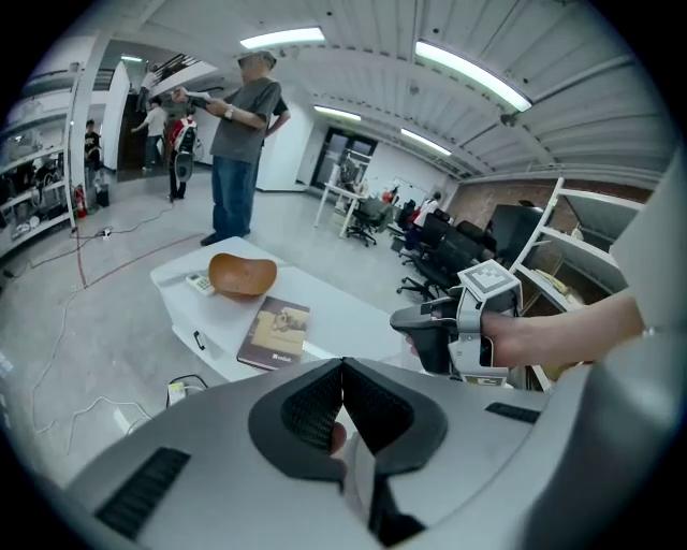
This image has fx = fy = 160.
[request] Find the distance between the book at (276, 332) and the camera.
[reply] That's 44.5 cm.
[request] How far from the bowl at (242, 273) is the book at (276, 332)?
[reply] Around 28.0 cm, point to point.
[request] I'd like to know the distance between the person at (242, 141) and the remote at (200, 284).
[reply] Approximately 103.6 cm.
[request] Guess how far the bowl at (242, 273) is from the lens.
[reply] Estimated at 55.9 cm.
